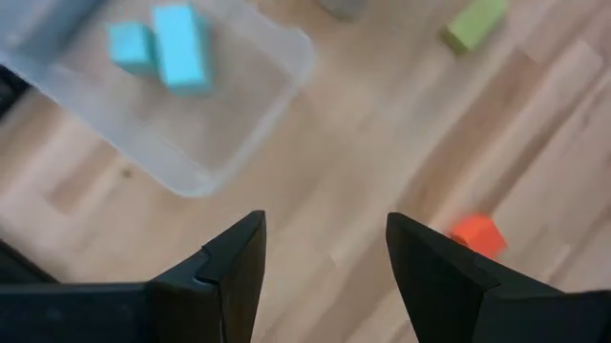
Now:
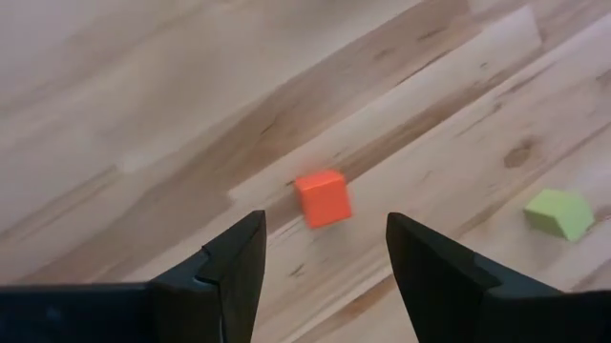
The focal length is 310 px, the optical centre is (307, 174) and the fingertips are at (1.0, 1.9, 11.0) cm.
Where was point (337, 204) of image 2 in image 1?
[494, 239]
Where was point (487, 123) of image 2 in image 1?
[583, 135]
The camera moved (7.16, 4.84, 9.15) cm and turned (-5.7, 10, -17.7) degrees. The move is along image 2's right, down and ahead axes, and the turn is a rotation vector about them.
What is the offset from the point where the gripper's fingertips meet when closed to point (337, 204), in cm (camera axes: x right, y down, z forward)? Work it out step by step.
Same point in image 1: (494, 239)
Lens distortion: small
Without the rotation = (494, 239) rotated by (5.7, -10, 17.7) degrees = (404, 245)
Parallax in x = 404 - 337 = 67 px
Pixels from centre = 404 - 307 = 97 px
Depth = (focal length * move right - pixels from centre * move ahead) / parallax = (310 * 7.16 - 97 * 9.15) / 67 = (2219.6 - 887.55) / 67 = 1332.05 / 67 = 19.9 cm
Right of the camera = (x - centre x) * depth / focal length = (337 - 307) * 19.9 / 310 = 1.9 cm
Down from the camera = (y - centre y) * depth / focal length = (204 - 174) * 19.9 / 310 = 1.9 cm
From the fingertips = (right, down, depth) - fingertips = (1.9, 1.9, 19.9) - (1.0, 1.9, 11.0) = (0.9, 0.0, 8.9) cm
Between the fingers? no
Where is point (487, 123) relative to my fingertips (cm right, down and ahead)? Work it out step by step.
Same point in image 1: (583, 135)
Lens distortion: small
Without the rotation = (583, 135) rotated by (5.7, -10, 17.7) degrees = (503, 179)
Parallax in y = 179 - 123 = 56 px
Pixels from centre = 179 - 174 = 5 px
Depth = (focal length * move down - pixels from centre * move ahead) / parallax = (310 * 4.84 - 5 * 9.15) / 56 = (1500.4 - 45.75) / 56 = 1454.65 / 56 = 26.0 cm
Right of the camera ≈ 15.3 cm
Down from the camera ≈ -4.3 cm
From the fingertips = (right, down, depth) - fingertips = (15.3, -4.3, 26.0) - (1.0, 1.9, 11.0) = (14.3, -6.2, 15.0) cm
Between the fingers? no
